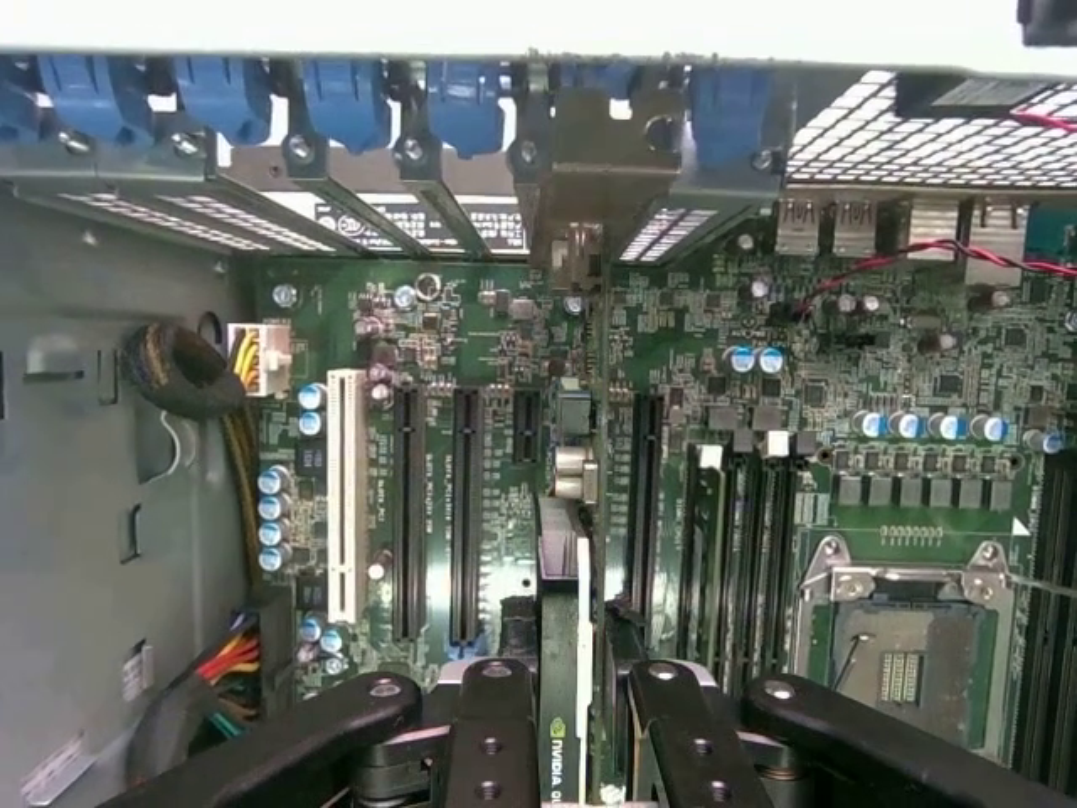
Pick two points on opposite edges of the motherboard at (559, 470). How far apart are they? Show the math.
Physical size ≈ 27.7 cm
Edges: (260, 443), (1058, 516)
Size in the image = √((1058 − 260)² + (516 − 443)²) = 801 px
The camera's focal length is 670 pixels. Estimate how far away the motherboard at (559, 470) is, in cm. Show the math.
Distance from the camera = focal length × physical size ÷ size in the image = 670 × 27.7 ÷ 801 = 23.2 cm
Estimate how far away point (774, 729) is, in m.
0.094
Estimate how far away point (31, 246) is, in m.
0.138
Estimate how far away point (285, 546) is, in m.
0.232
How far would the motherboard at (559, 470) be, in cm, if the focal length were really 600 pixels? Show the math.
Distance from the camera = focal length × physical size ÷ size in the image = 600 × 27.7 ÷ 801 = 20.7 cm
